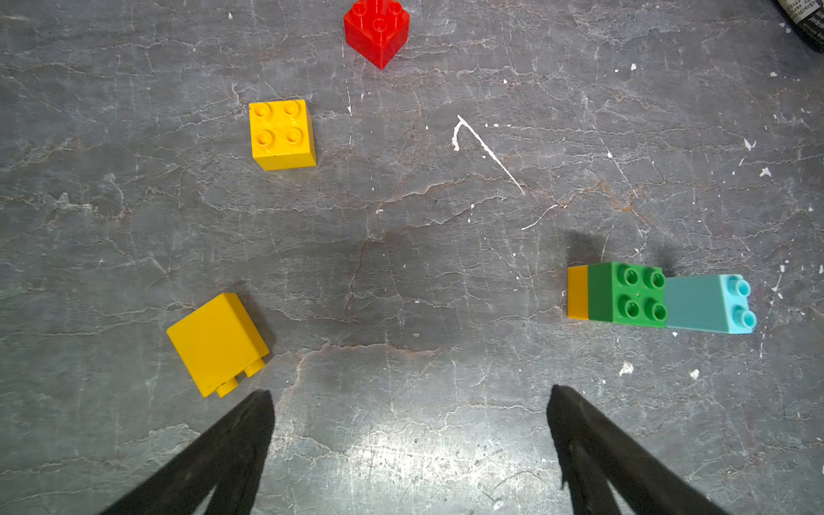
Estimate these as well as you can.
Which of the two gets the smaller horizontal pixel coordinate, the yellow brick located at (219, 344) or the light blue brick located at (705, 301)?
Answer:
the yellow brick
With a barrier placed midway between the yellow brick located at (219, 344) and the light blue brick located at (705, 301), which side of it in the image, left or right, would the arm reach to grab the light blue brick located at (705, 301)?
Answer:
right
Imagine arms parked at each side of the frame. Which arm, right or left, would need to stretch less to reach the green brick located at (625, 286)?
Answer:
right
